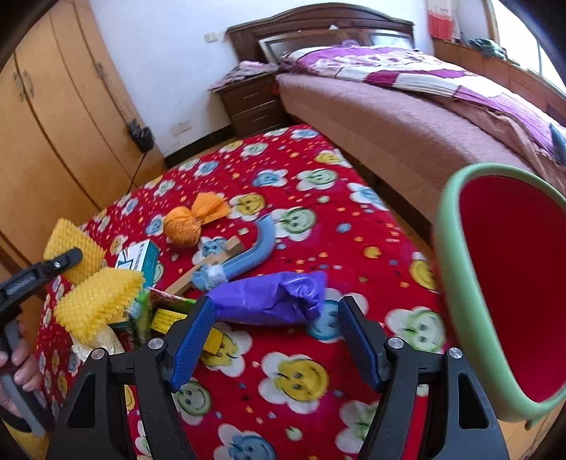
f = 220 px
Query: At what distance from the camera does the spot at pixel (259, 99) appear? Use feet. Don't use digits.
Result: four feet
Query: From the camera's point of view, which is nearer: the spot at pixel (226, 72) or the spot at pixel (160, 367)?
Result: the spot at pixel (160, 367)
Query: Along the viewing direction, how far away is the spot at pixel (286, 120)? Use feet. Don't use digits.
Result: five feet
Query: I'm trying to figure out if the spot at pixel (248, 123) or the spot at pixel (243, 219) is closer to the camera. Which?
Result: the spot at pixel (243, 219)
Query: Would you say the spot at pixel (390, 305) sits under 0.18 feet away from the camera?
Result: nope
